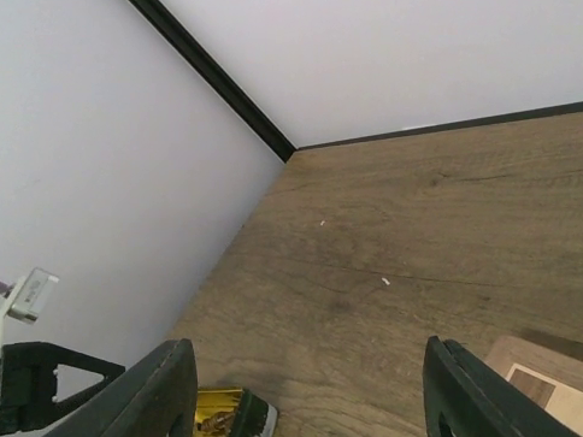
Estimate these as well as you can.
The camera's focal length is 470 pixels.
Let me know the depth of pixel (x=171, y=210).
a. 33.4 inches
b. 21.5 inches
a
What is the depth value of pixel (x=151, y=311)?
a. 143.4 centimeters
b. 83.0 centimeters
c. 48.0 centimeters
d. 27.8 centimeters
b
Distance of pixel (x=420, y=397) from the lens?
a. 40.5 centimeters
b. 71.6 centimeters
a
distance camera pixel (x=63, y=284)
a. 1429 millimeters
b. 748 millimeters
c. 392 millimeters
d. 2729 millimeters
b
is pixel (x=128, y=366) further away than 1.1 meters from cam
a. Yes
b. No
b
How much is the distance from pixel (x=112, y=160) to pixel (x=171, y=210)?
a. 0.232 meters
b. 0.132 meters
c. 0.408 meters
b
